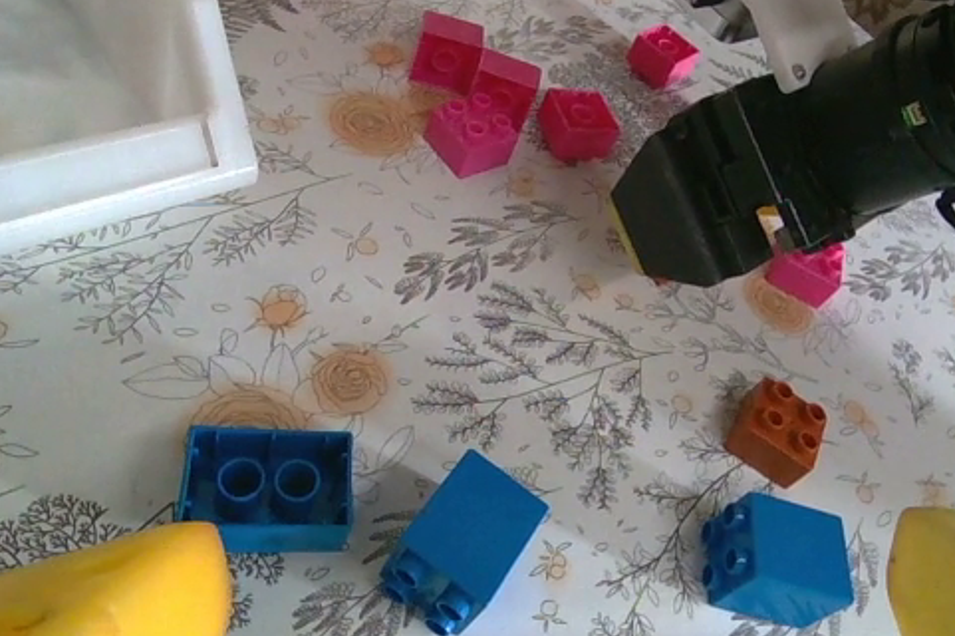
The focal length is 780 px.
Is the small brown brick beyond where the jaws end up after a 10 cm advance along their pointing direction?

yes

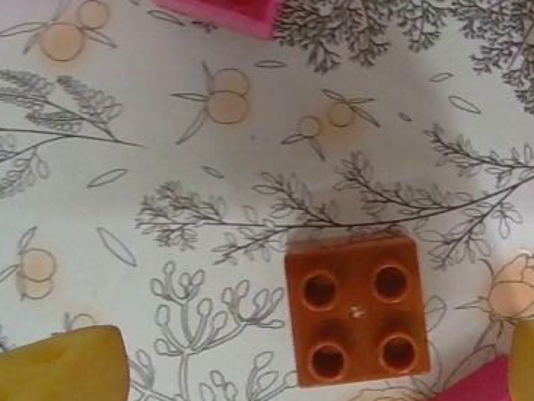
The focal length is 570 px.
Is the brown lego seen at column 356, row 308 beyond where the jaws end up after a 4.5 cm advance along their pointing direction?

no

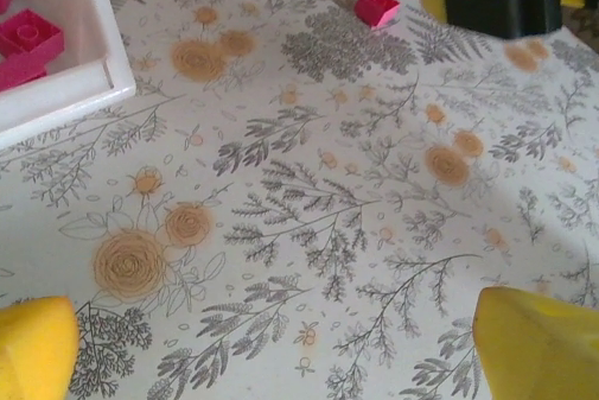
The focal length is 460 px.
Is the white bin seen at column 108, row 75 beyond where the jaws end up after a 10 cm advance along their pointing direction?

yes

